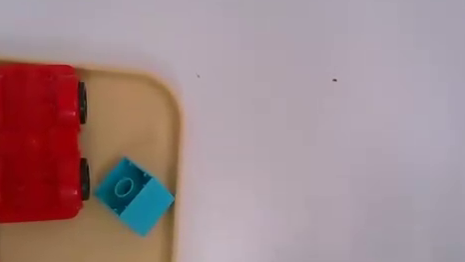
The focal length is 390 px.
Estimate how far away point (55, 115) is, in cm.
23.4
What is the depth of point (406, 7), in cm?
31.5
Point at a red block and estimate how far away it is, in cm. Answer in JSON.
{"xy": [33, 175], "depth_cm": 23.0}
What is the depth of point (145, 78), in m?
0.269
